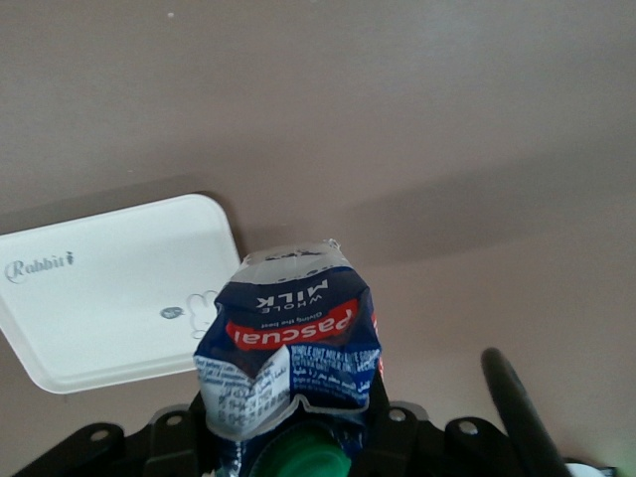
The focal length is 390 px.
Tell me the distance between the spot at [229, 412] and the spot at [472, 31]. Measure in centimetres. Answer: About 40.2 cm
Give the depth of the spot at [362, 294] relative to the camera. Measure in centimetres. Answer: About 13.0 cm
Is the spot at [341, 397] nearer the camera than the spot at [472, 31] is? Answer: Yes
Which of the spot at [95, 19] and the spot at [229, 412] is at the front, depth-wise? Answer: The spot at [229, 412]
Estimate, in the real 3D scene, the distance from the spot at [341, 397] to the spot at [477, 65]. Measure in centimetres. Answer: About 37.8 cm
